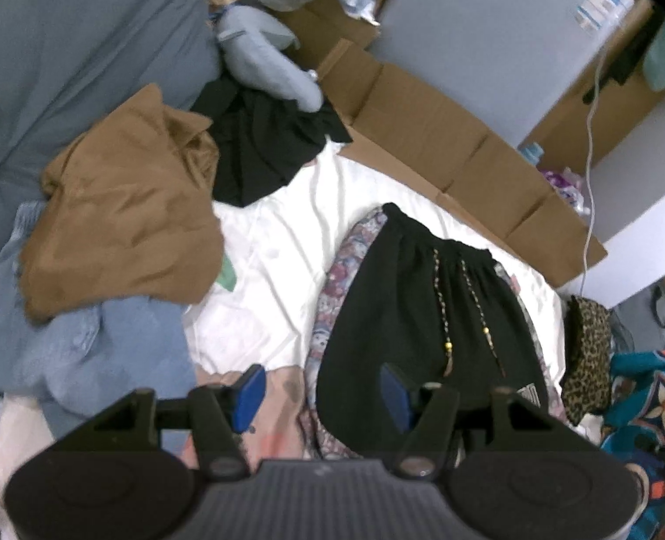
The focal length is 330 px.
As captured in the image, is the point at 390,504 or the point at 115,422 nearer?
the point at 390,504

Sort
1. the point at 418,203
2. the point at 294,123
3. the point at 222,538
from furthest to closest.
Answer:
the point at 418,203
the point at 294,123
the point at 222,538

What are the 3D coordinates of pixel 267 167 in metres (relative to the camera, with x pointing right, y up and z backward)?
(-0.108, 0.174, -0.523)

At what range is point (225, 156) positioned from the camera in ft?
1.680

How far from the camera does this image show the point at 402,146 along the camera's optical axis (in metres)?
0.766

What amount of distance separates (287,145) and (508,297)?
1.745 feet

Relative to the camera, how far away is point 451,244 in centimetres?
64.4

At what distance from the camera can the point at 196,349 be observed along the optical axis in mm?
420

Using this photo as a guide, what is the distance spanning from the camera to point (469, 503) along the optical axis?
42mm

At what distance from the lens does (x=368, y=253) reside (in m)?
0.554

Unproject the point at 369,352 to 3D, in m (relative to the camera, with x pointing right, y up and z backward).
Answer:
(0.053, -0.119, -0.458)

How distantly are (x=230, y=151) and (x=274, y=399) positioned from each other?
40.6cm

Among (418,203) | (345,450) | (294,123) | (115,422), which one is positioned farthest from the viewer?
(418,203)

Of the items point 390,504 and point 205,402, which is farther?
point 205,402

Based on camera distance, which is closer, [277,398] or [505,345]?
[277,398]

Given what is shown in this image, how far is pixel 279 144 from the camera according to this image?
0.531 m

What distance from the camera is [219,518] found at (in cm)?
4.0

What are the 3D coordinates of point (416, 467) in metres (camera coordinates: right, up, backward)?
(0.017, -0.039, -0.055)

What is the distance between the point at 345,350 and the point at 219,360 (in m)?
0.179

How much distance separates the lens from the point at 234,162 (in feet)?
1.674

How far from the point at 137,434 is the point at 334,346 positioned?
15.66 inches

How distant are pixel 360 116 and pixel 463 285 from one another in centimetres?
45.2

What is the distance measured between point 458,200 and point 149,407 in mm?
839
